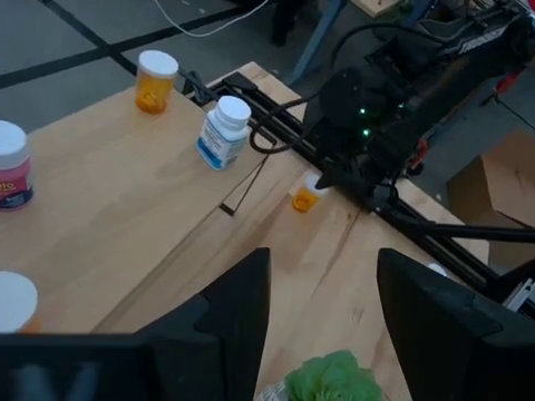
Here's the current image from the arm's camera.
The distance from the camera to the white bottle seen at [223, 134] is 16.3 inches.
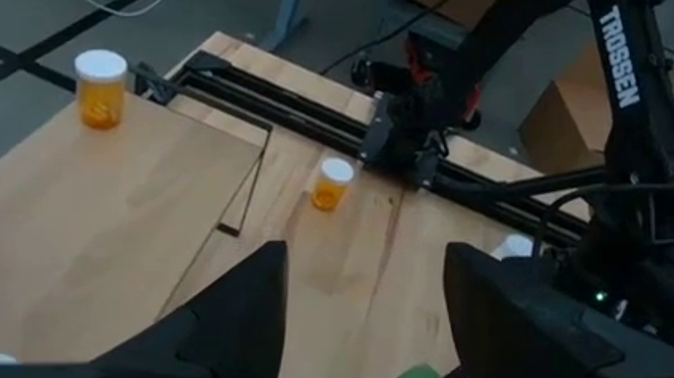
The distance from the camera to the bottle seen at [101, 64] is 18.9 inches.
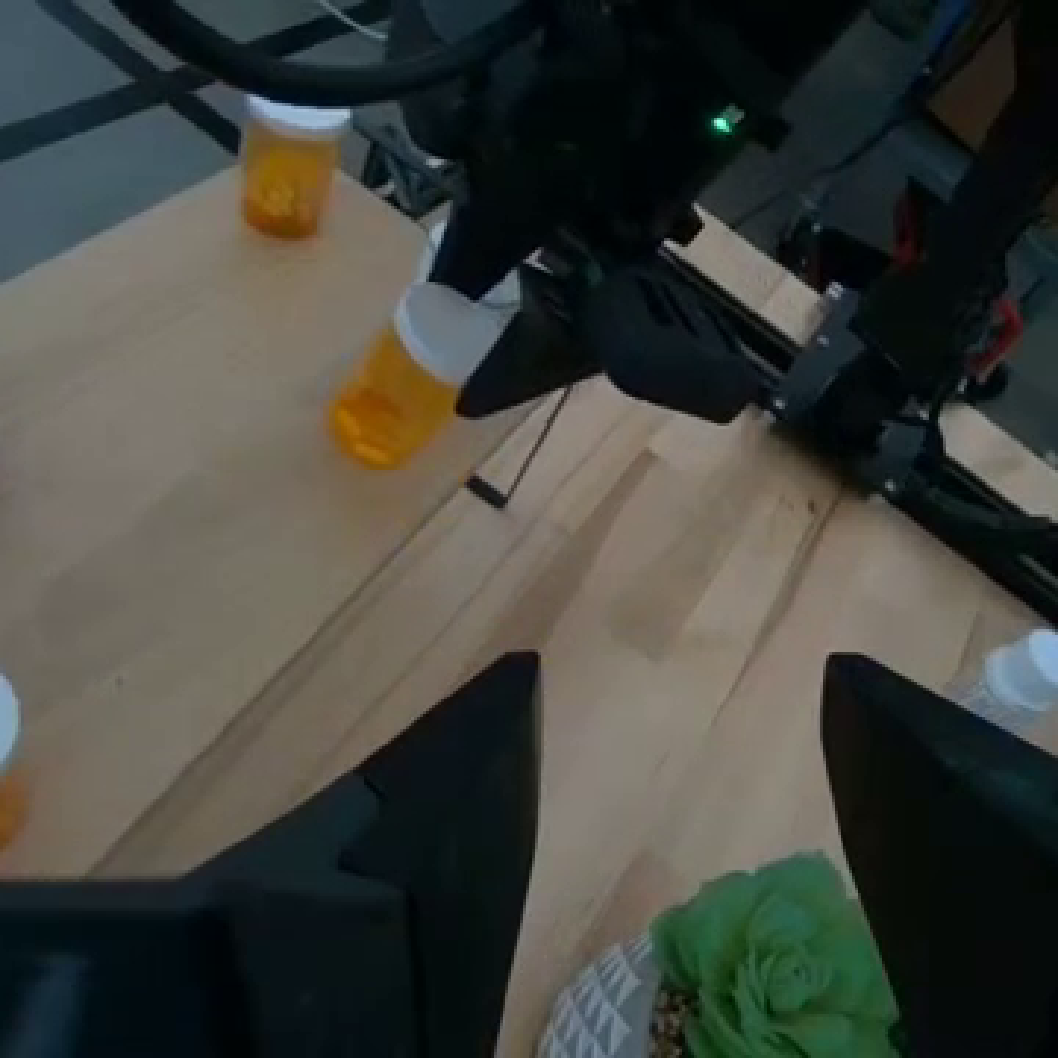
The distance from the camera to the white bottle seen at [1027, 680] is 23.4 inches.
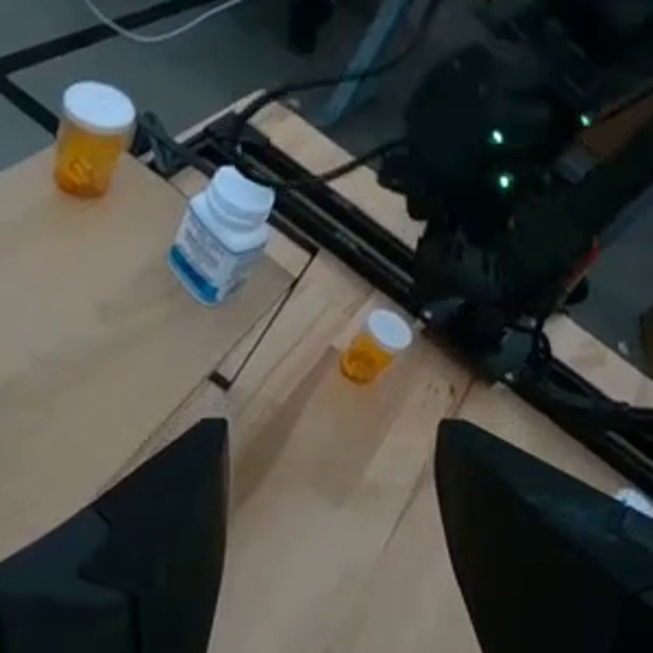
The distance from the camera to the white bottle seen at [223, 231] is 16.7 inches.
